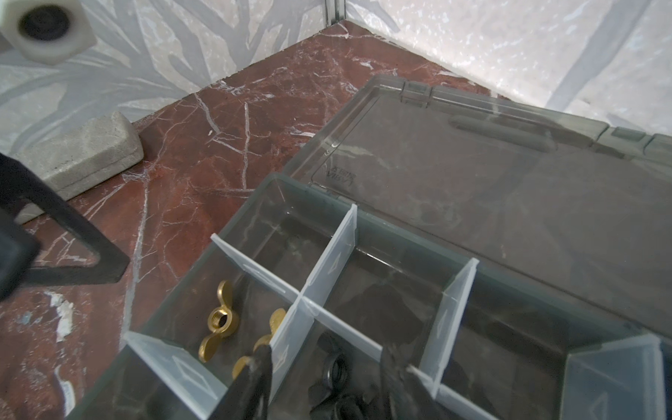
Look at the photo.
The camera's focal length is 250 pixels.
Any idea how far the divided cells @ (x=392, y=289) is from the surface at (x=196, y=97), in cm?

Looks like 35.2 cm.

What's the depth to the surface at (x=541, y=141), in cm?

Depth: 25.4 cm.

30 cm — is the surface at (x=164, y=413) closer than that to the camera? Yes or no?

yes

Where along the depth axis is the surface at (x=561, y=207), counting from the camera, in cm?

Its depth is about 21.7 cm.

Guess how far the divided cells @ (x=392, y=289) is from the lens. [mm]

Its depth is about 189 mm.

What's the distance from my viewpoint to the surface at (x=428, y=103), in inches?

Close to 11.7 in.

